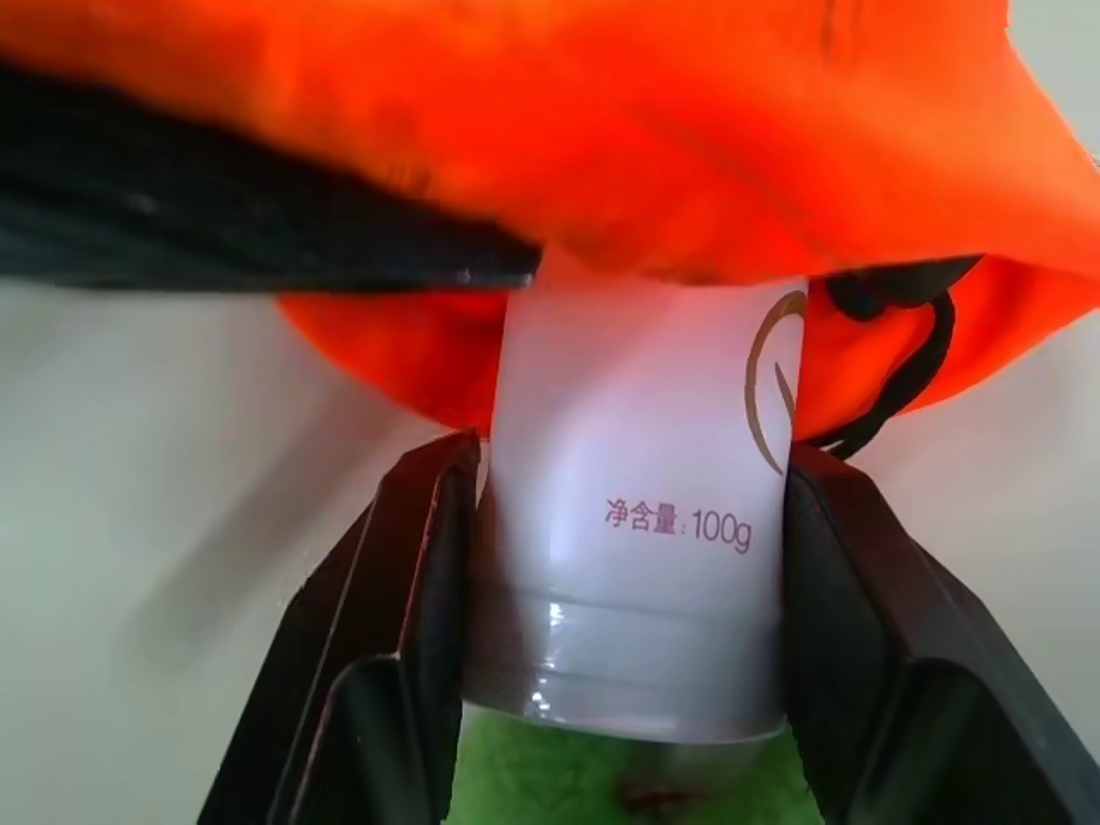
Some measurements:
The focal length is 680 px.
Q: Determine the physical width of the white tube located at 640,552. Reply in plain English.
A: The physical width of the white tube located at 640,552 comes out to 1.4 inches.
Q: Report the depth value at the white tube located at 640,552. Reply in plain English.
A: The estimated depth of the white tube located at 640,552 from the camera is 2.9 inches.
